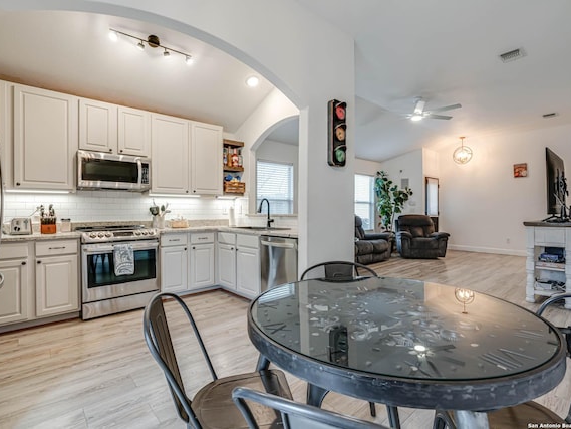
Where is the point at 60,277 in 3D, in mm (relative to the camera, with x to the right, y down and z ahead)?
(-2319, 653, 3220)

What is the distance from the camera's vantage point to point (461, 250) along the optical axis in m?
8.17

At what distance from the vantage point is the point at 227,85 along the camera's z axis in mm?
4206

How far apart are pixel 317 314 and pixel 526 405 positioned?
0.85 m

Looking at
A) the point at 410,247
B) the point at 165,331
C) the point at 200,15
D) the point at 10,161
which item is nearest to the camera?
the point at 165,331

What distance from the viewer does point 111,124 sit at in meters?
3.76

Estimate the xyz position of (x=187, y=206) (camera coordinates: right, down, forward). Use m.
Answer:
(-1.49, -0.12, 4.69)

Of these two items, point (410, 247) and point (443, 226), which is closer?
point (410, 247)

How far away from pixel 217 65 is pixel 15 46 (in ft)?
6.48

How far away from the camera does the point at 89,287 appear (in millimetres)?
3333

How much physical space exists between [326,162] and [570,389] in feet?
7.98

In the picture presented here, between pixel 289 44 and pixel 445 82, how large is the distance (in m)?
2.92

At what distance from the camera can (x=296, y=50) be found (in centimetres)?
279

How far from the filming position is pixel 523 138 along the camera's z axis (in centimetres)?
716

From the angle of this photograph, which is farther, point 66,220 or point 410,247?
point 410,247

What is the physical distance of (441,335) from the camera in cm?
99

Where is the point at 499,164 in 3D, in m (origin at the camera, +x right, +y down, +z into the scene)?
(5.39, -1.26, 7.55)

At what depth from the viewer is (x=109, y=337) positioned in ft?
9.53

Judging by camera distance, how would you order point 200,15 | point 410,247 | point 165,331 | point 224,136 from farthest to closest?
point 410,247 > point 224,136 > point 200,15 > point 165,331

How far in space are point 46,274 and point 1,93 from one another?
1845 mm

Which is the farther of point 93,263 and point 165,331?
point 93,263

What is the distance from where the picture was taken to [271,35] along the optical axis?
2637 mm

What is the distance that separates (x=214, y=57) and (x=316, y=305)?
3448 millimetres
